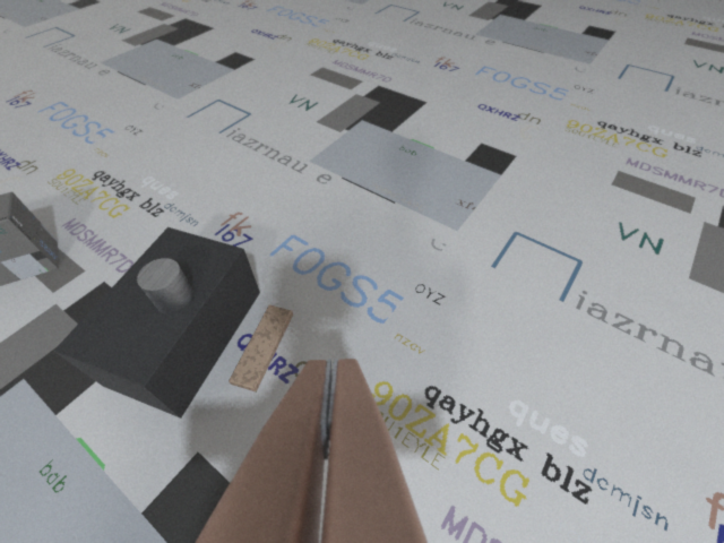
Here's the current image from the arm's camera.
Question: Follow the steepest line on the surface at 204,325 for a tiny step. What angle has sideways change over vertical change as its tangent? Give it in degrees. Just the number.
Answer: 0

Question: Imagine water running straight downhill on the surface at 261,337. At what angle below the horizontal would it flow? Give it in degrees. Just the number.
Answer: 0

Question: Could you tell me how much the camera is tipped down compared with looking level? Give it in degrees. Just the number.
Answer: 52

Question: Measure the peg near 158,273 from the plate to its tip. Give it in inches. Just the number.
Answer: 0.9

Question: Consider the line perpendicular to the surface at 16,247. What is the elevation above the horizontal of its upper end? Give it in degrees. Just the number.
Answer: 0

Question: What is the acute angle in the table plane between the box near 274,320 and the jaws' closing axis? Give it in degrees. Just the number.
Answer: 72

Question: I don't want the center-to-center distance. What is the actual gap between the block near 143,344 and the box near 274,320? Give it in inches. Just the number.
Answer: 0.5

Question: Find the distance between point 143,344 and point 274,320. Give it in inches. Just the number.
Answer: 3.0

